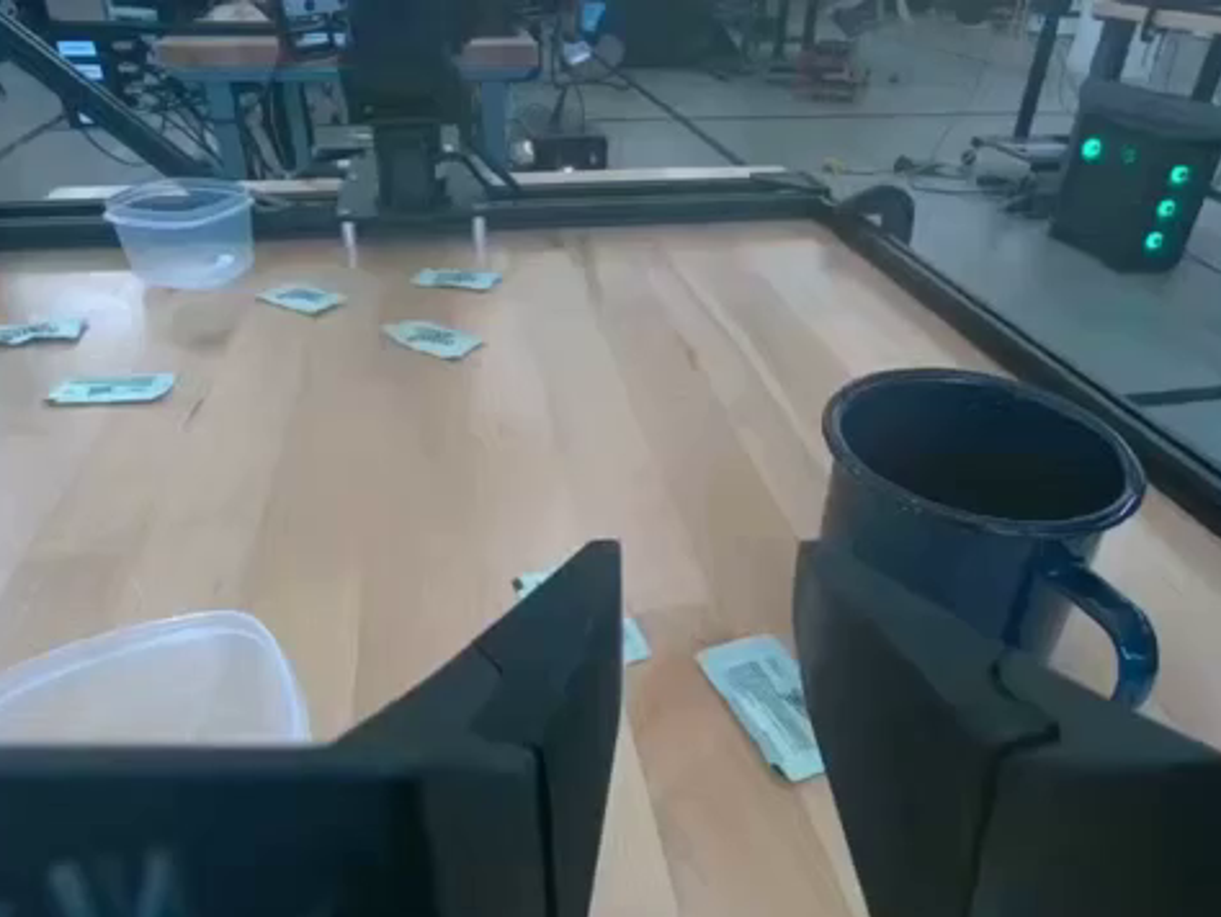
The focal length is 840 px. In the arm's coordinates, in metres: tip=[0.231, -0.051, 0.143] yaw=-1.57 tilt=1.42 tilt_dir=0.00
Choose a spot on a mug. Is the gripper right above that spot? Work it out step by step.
Mug: pixel (987, 526)
Where the gripper would land: below the picture
Offset right in the picture ≈ 0.102 m
Offset up in the picture ≈ 0.132 m
Picture right, in the arm's axes = (cos(yaw), sin(yaw)) = (cos(-1.57), sin(-1.57)) = (0.001, -1.000)
Picture up, in the arm's axes = (-sin(yaw), cos(yaw)) = (1.000, 0.001)
Move = offset right * picture right + offset up * picture up = 0.102 * (0.001, -1.000) + 0.132 * (1.000, 0.001) = (0.132, -0.102) m
Target = tip + move = (0.231, -0.051) + (0.132, -0.102) = (0.363, -0.153) m
Length of the move = sqrt(0.132^2 + (-0.102)^2) = 0.167 m
Lined up (within 0.02 m)? 0.167 >= 0.02, so no
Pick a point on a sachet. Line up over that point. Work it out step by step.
Sachet: pixel (761, 701)
Where the gripper would land: below the picture
Offset right in the picture ≈ 0.040 m
Offset up in the picture ≈ 0.134 m
Picture right, in the arm's axes = (cos(yaw), sin(yaw)) = (cos(-1.57), sin(-1.57)) = (0.001, -1.000)
Picture up, in the arm's axes = (-sin(yaw), cos(yaw)) = (1.000, 0.001)
Move = offset right * picture right + offset up * picture up = 0.040 * (0.001, -1.000) + 0.134 * (1.000, 0.001) = (0.134, -0.040) m
Target = tip + move = (0.231, -0.051) + (0.134, -0.040) = (0.365, -0.091) m
Length of the move = sqrt(0.134^2 + (-0.040)^2) = 0.140 m
Lined up already (within 0.02 m)? 0.140 >= 0.02, so no
